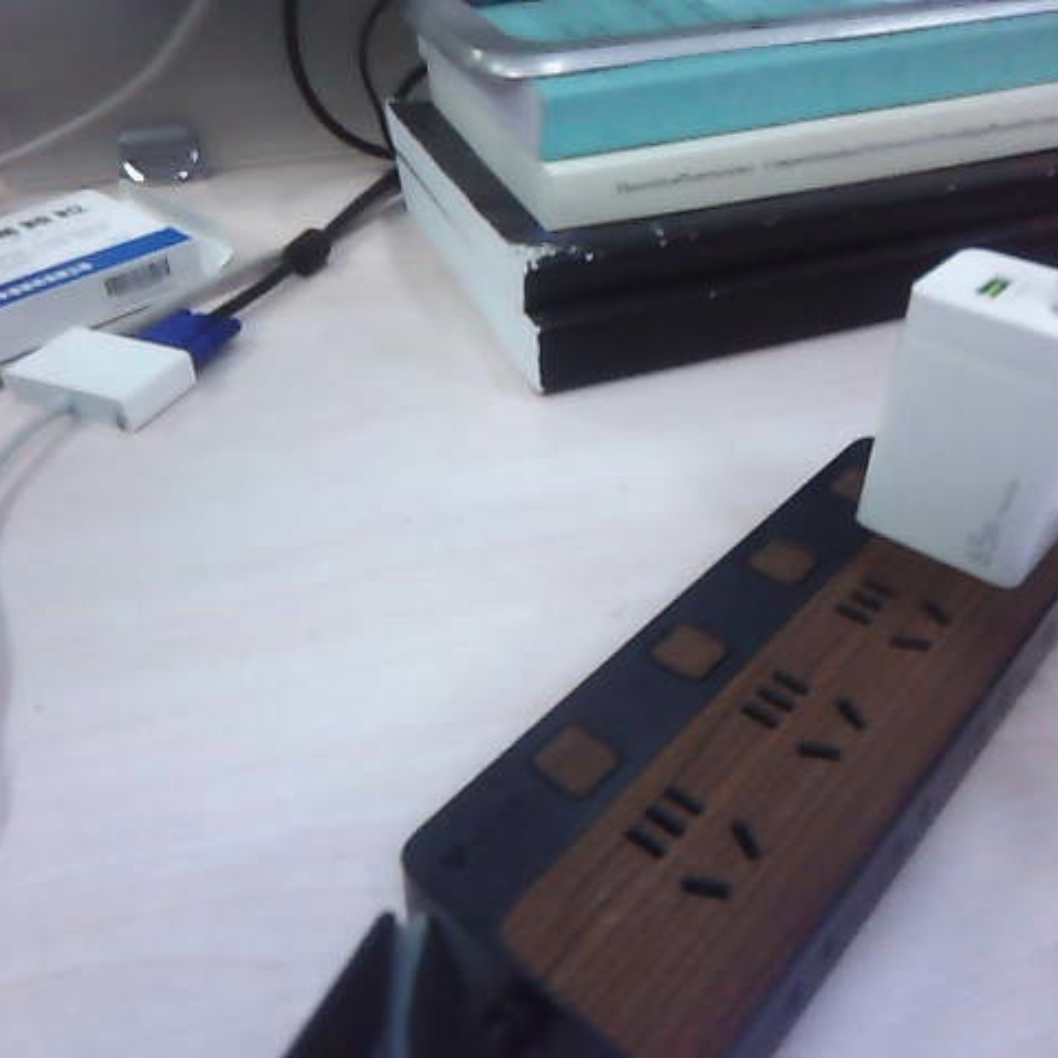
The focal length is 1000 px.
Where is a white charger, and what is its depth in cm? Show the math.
Position in the image: (995, 417)
Opposite edges: (926, 555), (1044, 265)
Apparent size = √((1044 - 926)² + (555 - 265)²) = 313 px
True size ≈ 7.4 cm
Distance from the camera = focal length · true size / apparent size = 1000 · 7.4 / 313 = 23.6 cm
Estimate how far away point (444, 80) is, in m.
0.47
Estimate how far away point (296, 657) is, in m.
0.28
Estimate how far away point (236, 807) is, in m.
0.24
